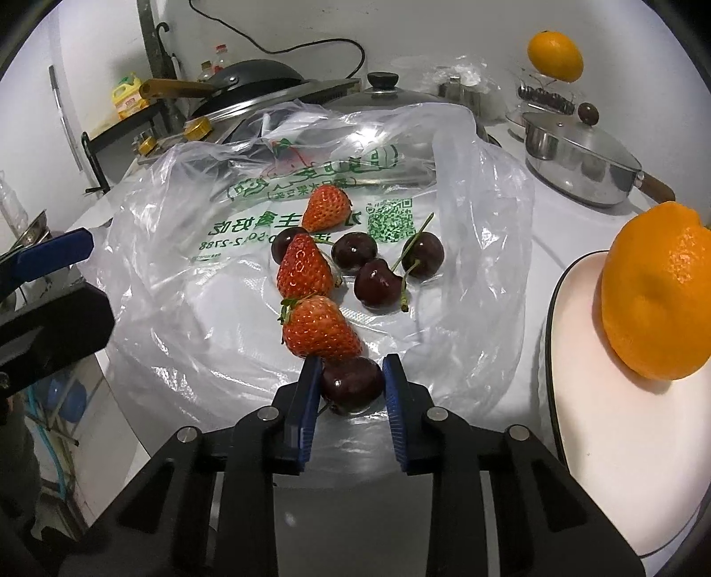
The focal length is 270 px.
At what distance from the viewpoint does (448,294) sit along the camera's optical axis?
13.9 centimetres

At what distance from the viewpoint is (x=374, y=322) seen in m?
0.15

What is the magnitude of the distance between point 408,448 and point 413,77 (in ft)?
2.19

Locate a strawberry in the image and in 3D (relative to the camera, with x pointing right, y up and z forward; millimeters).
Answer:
(320, 328), at (-14, -16, 119)

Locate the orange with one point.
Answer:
[657, 297]

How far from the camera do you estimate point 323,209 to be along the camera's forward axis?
197 mm

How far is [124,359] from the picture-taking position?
0.15 meters

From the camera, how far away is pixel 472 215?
4.84 inches

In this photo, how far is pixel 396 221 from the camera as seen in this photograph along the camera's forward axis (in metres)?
0.21

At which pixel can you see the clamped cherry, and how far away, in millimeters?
(353, 384), 104 millimeters

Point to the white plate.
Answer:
(613, 426)

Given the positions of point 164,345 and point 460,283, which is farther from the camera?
point 164,345

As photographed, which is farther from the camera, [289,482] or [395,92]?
[395,92]

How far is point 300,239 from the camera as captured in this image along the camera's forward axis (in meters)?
0.15

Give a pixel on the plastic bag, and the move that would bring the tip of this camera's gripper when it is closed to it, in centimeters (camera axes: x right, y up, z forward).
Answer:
(186, 310), offset (-11.9, 2.2, 4.0)

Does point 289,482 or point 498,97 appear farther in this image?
point 498,97

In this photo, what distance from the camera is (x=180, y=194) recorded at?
19.6cm

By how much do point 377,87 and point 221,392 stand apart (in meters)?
0.38

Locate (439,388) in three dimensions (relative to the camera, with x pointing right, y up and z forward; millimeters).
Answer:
(38, -42, 110)

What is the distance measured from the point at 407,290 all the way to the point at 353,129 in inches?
5.28

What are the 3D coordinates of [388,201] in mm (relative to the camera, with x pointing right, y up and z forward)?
(31, 77, 224)

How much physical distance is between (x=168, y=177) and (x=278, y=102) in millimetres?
237
